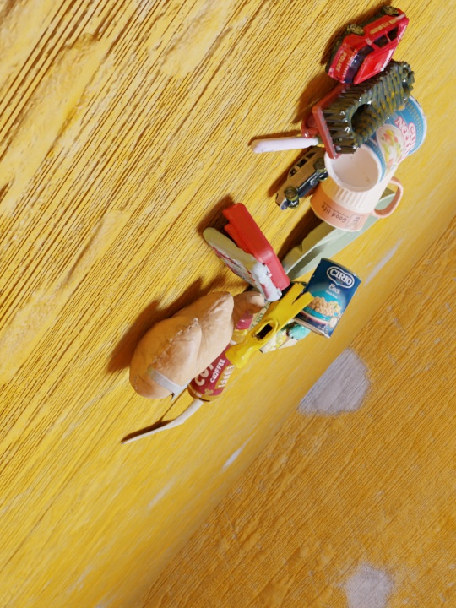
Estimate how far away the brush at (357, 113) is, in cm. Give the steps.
Edges: (317, 136), (410, 65)
Actual size across the line of sight ≈ 12.7 cm
Size in pixels = √((410 - 317)² + (136 - 65)²) = 117 px
Focal length ≈ 770 px
Depth = focal length × actual size / size in pixels = 770 × 12.7 / 117 = 83.6 cm
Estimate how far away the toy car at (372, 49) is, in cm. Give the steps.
Edges: (395, 7), (339, 82)
Actual size across the line of sight ≈ 9.6 cm
Size in pixels = √((395 - 339)² + (82 - 7)²) = 94 px
Depth = focal length × actual size / size in pixels = 770 × 9.6 / 94 = 78.6 cm
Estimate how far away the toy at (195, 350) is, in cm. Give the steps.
Edges: (141, 396), (250, 292)
Actual size across the line of sight ≈ 18.7 cm
Size in pixels = √((250 - 141)² + (396 - 292)²) = 151 px
Depth = focal length × actual size / size in pixels = 770 × 18.7 / 151 = 95.4 cm
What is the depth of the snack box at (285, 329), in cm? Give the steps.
Edges: (301, 281), (268, 352)
Actual size across the line of sight ≈ 14.2 cm
Size in pixels = √((301 - 268)² + (352 - 281)²) = 78 px
Depth = focal length × actual size / size in pixels = 770 × 14.2 / 78 = 140.2 cm
